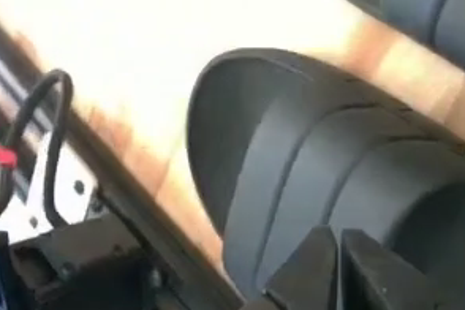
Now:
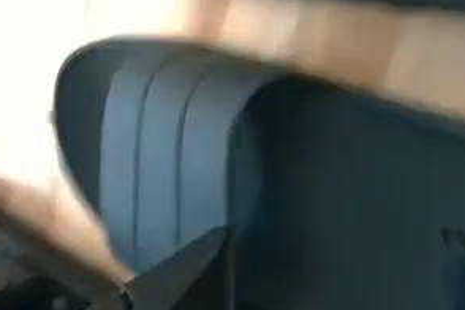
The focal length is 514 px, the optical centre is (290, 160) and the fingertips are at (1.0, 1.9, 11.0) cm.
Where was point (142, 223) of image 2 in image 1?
[267, 255]
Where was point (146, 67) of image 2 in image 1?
[307, 107]
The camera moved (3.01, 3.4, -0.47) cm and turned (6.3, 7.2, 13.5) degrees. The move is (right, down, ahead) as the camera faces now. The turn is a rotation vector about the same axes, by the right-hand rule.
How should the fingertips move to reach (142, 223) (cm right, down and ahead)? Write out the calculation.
Same point in image 1: (267, 255)
Lens distortion: small
Without the rotation = (267, 255) rotated by (-6.3, -7.2, -13.5) degrees = (231, 326)
Parallax in y = 326 − 223 = 103 px
Pixels from centre = 326 − 160 = 166 px
Depth = (focal length × move down − pixels from centre × move ahead) ÷ parallax = (514 × 3.4 − 166 × (-0.47)) ÷ 103 = (1747.6 − (-78.02)) ÷ 103 = 1825.62 ÷ 103 = 17.7 cm
Right of the camera = (x − centre x) × depth ÷ focal length = (142 − 290) × 17.7 ÷ 514 = -5.1 cm
Down from the camera = (y − centre y) × depth ÷ focal length = (223 − 160) × 17.7 ÷ 514 = 2.2 cm
From the fingertips = (right, down, depth) − fingertips = (-5.1, 2.2, 17.7) − (1.0, 1.9, 11.0) = (-6.1, 0.3, 6.7) cm
Would closing now pinch that exact spot? no
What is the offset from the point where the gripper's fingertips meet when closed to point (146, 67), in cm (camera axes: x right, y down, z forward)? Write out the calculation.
Same point in image 1: (307, 107)
Lens distortion: small
Without the rotation = (307, 107) rotated by (-6.3, -7.2, -13.5) degrees = (237, 168)
Parallax in y = 168 − 67 = 101 px
Pixels from centre = 168 − 160 = 8 px
Depth = (focal length × move down − pixels from centre × move ahead) ÷ parallax = (514 × 3.4 − 8 × (-0.47)) ÷ 101 = (1747.6 − (-3.76)) ÷ 101 = 1751.36 ÷ 101 = 17.3 cm
Right of the camera = (x − centre x) × depth ÷ focal length = (146 − 290) × 17.3 ÷ 514 = -4.8 cm
Down from the camera = (y − centre y) × depth ÷ focal length = (67 − 160) × 17.3 ÷ 514 = -3.1 cm
From the fingertips = (right, down, depth) − fingertips = (-4.8, -3.1, 17.3) − (1.0, 1.9, 11.0) = (-5.8, -5.0, 6.3) cm
Would closing now pinch that exact spot? no
